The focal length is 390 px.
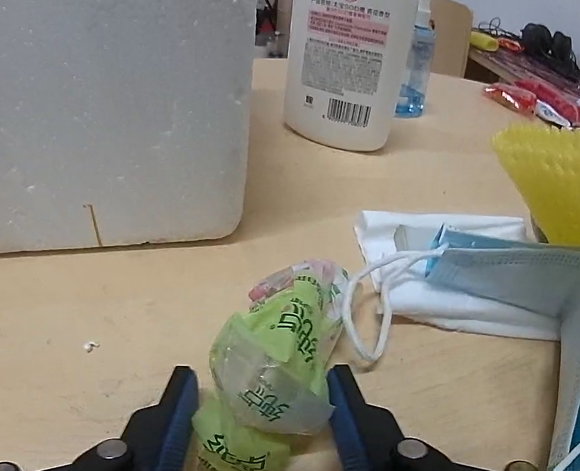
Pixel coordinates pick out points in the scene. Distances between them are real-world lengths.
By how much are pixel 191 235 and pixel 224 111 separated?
6.4 centimetres

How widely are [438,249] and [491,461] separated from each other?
8.9 cm

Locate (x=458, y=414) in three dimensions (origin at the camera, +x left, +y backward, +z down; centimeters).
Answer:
(-6.8, -13.1, 6.9)

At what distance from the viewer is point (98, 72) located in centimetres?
11.7

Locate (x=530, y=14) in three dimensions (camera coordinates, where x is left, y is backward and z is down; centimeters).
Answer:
(-92.2, -108.1, -86.3)

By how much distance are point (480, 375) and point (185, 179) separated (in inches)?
5.98

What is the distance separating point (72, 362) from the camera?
5.06 inches

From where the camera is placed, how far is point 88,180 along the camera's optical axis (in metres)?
0.146

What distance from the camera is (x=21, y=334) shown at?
0.133m

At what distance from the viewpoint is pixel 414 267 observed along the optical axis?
16.5 cm

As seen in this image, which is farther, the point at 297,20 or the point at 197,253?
the point at 297,20

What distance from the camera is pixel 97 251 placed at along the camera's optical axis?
0.570ft

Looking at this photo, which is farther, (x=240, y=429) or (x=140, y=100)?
(x=140, y=100)

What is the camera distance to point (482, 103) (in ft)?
1.408

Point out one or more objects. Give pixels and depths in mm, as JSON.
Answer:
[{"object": "lotion pump bottle", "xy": [349, 47], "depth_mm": 219}, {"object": "round wooden table", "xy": [7, 404], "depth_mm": 109}, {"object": "crumpled green plastic packet", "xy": [270, 385], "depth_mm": 90}, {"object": "white mask", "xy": [433, 266], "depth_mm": 154}, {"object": "white foam box", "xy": [70, 78], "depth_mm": 116}]

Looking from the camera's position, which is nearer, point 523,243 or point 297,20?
point 523,243

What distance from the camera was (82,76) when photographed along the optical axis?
0.382 feet

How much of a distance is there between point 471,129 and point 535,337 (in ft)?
0.818
